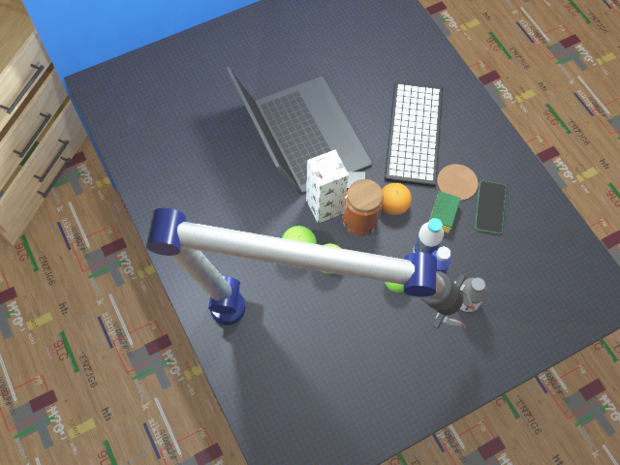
How far is the sponge at (445, 209) from where the picture was taken?
I'd estimate 1.76m.
How far is pixel (85, 385) from where the picture was taken?
I'd estimate 2.26m.
How far is the laptop at (303, 128) from where the picture was taken?
I'd estimate 1.88m.
How far is the phone at (490, 207) from where the picture was taken?
I'd estimate 1.80m.
How far is the coaster at (457, 181) from where the picture was taken?
I'd estimate 1.83m.
How far is pixel (319, 185) from where the picture was taken?
I'd estimate 1.61m.
